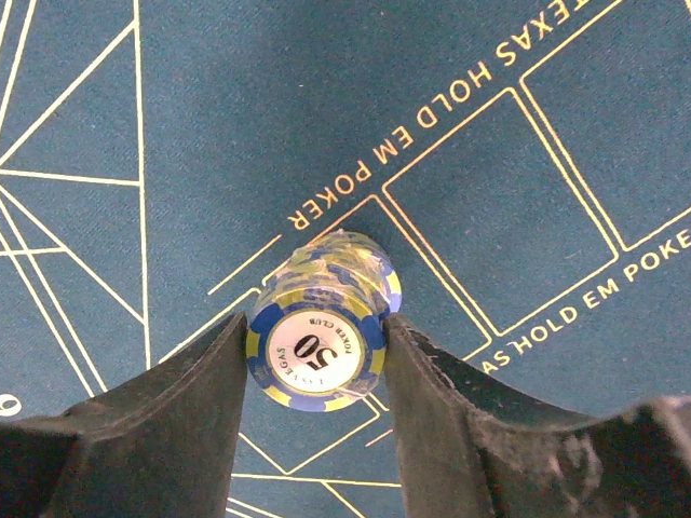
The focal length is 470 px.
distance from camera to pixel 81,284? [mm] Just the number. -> 191
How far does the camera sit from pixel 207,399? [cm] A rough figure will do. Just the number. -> 9
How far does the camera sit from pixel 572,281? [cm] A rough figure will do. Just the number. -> 21
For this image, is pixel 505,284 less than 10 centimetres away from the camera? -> no
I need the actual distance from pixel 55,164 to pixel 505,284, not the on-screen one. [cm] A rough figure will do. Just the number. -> 19
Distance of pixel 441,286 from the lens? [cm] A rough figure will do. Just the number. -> 20
